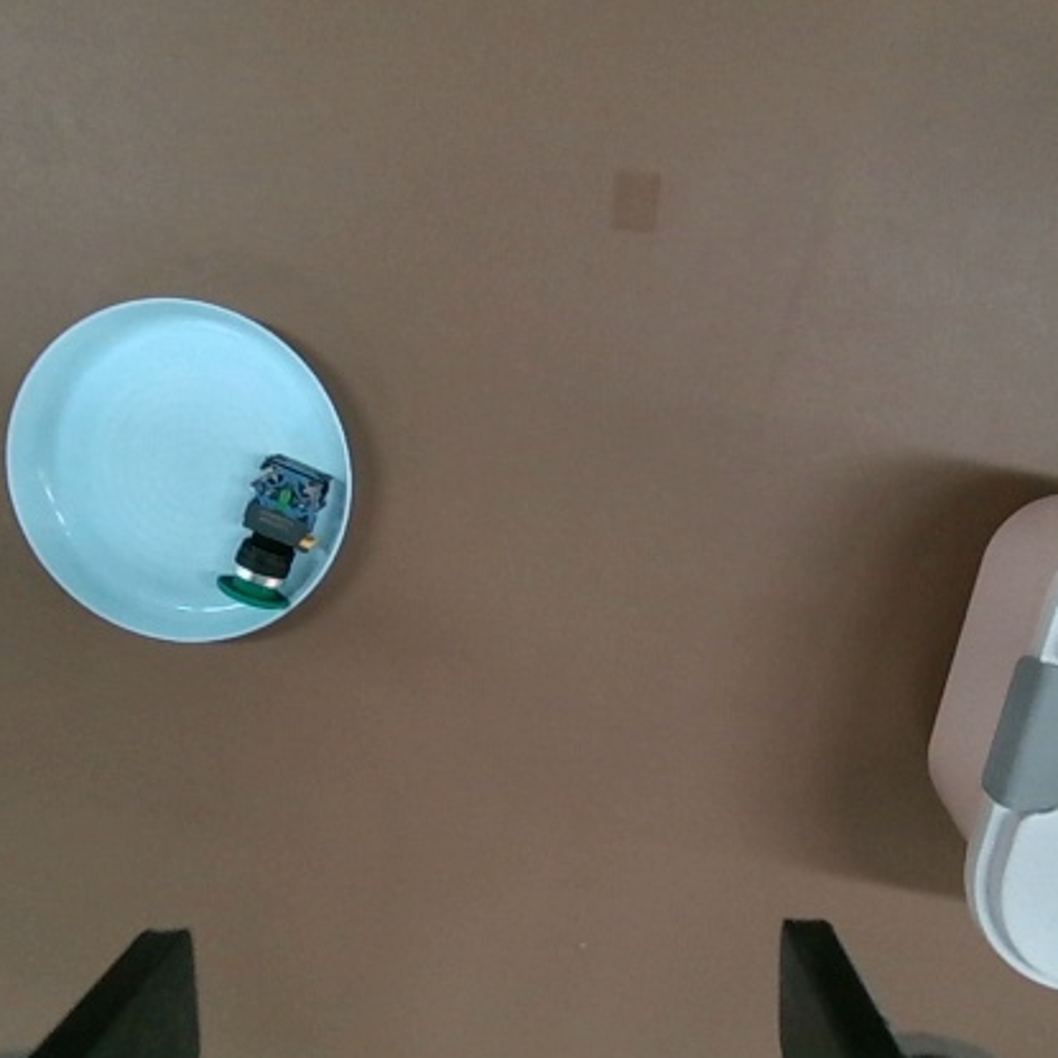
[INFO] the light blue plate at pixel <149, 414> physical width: 18cm
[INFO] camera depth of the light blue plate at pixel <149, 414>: 53cm
